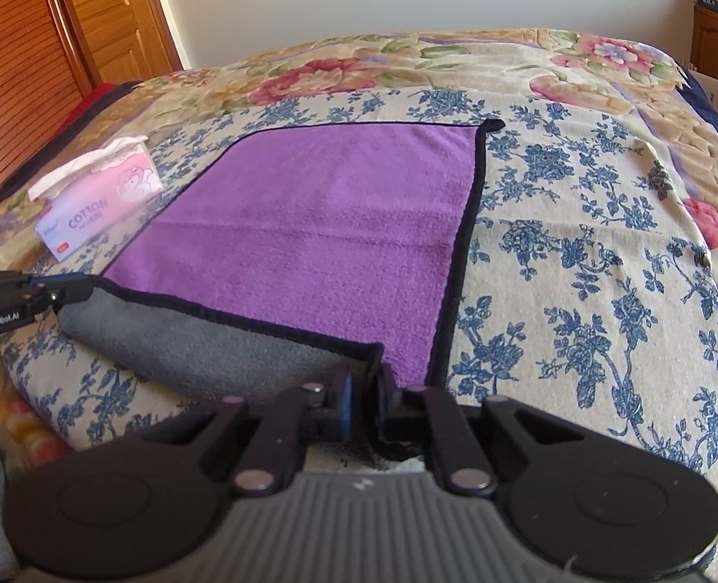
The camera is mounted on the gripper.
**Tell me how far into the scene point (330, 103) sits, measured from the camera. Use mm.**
437mm.

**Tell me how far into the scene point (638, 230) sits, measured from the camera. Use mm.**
202mm.

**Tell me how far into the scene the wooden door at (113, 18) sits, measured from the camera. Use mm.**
1033mm.

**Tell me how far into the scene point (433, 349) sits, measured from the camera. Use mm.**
173mm.

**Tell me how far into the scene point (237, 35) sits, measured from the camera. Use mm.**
1425mm.

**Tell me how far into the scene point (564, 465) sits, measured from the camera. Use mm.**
54mm.

